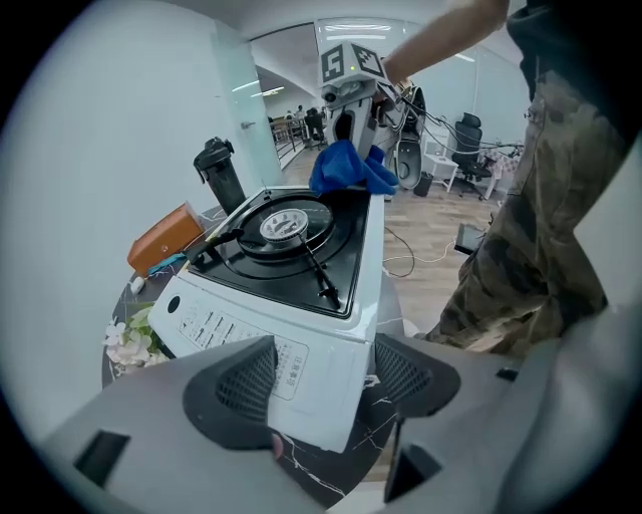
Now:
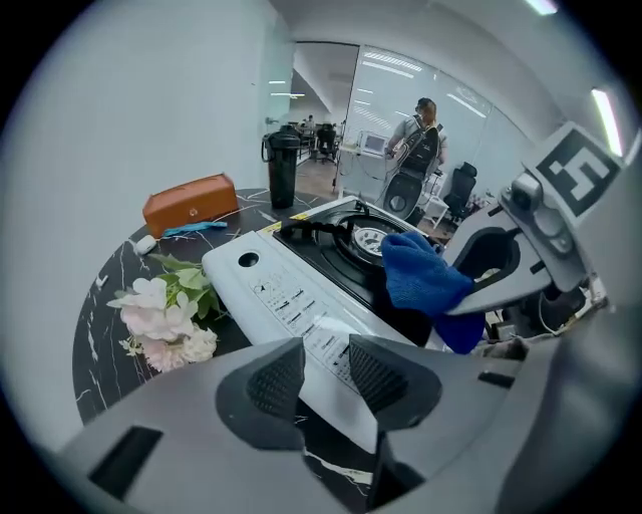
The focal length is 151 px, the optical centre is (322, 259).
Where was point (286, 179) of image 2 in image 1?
[228, 194]
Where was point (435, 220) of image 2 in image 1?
[447, 182]
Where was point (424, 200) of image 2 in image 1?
[430, 163]
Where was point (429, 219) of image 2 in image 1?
[441, 182]
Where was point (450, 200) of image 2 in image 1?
[459, 157]
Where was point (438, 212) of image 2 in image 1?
[448, 173]
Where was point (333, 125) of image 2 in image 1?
[318, 109]
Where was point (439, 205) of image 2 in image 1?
[448, 165]
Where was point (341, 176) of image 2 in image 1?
hidden
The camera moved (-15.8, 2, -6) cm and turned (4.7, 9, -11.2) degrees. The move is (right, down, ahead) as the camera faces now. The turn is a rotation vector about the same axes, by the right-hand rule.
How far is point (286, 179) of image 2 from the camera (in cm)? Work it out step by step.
Match in image 1: (228, 194)
Lens distortion: too large to triangulate
Depth: about 37.4 cm
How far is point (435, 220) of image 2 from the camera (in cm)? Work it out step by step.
Match in image 1: (447, 182)
Lens distortion: too large to triangulate
Depth: about 221.0 cm
